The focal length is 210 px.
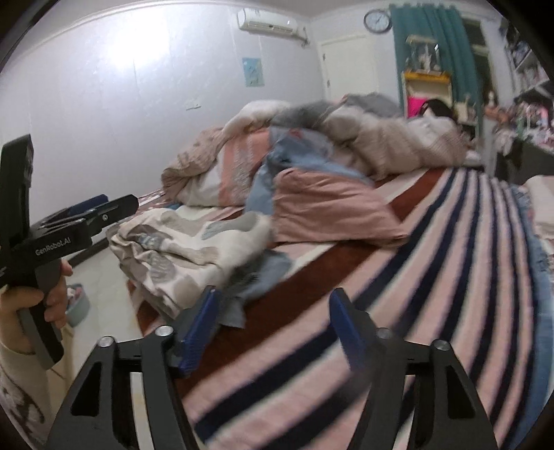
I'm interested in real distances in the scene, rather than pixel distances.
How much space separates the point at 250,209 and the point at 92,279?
1.619 metres

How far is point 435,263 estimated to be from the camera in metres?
0.308

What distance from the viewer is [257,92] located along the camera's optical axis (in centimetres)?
219.9

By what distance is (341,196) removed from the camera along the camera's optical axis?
39.8cm

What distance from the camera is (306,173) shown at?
409 mm

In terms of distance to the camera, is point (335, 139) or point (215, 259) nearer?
point (215, 259)

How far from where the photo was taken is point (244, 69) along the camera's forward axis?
1.966 meters

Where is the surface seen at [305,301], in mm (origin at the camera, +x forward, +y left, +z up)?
(295, -48, -95)

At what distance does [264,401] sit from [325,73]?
3828 mm

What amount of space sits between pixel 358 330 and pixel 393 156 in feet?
2.448

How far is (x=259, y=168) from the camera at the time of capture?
1.909 feet

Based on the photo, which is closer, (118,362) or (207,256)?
(118,362)

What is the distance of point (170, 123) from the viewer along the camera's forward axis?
1728 mm

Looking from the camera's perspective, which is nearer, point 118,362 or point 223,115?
point 118,362

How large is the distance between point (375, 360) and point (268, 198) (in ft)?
1.533

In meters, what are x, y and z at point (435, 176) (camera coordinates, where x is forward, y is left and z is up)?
(0.682, -0.688, 0.251)

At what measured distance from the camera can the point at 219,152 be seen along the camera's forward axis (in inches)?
25.45

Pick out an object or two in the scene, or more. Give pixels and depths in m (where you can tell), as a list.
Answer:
- striped blanket [433,277]: 0.283 m
- pants [194,249]: 0.295 m
- blue-grey garment [263,277]: 0.326 m
- small bin [78,305]
